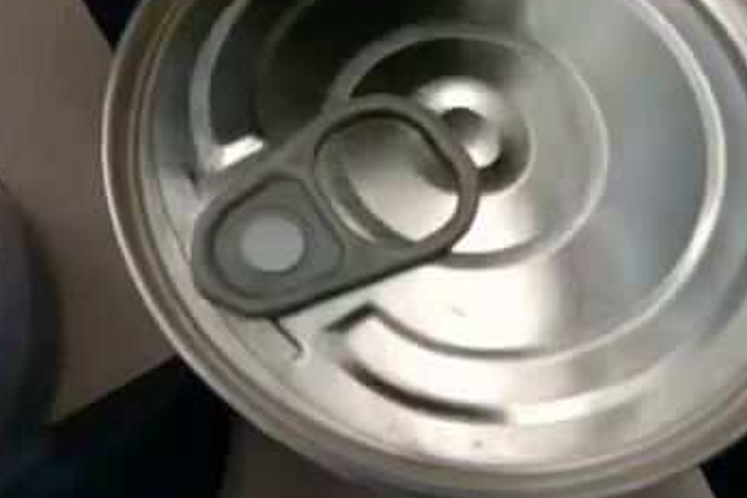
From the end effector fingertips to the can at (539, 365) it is 34 mm.
